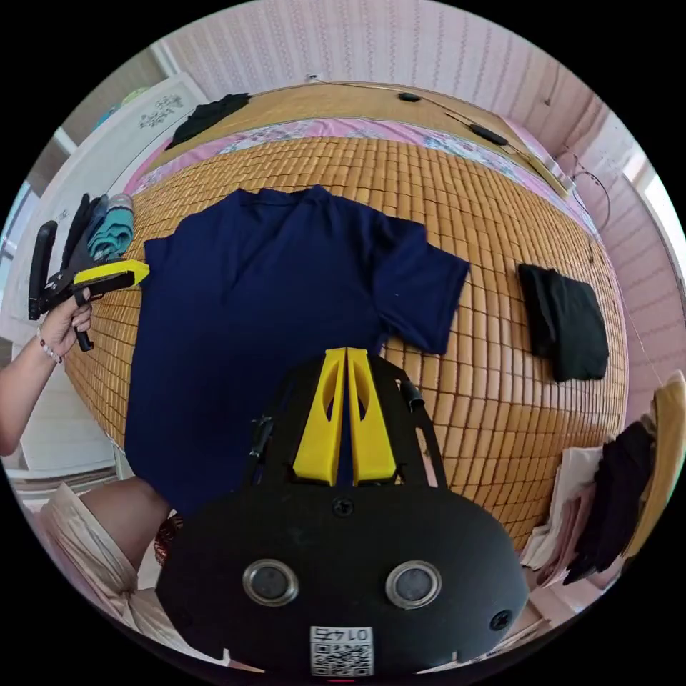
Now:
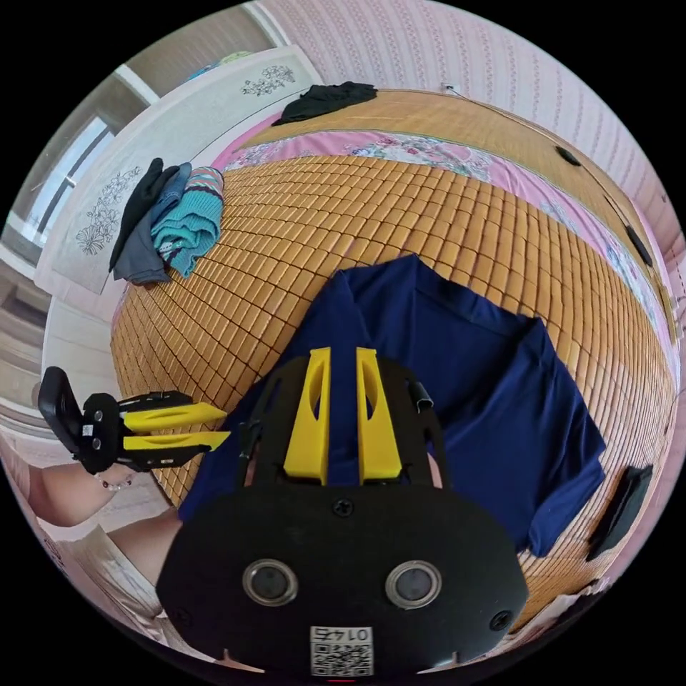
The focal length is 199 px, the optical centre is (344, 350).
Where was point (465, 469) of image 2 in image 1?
[278, 277]
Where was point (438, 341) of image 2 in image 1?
[249, 222]
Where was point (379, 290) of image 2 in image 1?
[216, 214]
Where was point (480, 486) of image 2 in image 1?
[295, 284]
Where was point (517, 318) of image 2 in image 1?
[301, 191]
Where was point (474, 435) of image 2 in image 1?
[278, 255]
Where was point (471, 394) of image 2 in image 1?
[271, 236]
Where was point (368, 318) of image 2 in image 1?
[211, 229]
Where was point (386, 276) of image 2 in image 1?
[220, 206]
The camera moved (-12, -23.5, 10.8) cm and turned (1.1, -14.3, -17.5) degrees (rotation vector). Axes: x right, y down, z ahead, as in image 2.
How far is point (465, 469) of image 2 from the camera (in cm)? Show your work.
Match in image 1: (278, 277)
Lens distortion: too large to triangulate
Depth by eye ~ 16.5 cm
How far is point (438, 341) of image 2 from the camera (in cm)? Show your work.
Match in image 1: (249, 222)
Lens distortion: too large to triangulate
Depth by eye ~ 20.2 cm
